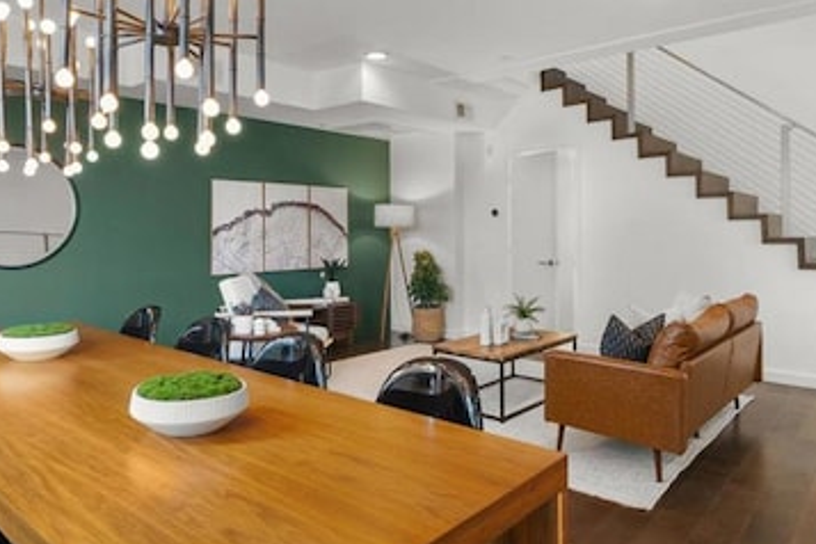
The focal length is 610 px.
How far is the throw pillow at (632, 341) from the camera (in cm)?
350.7
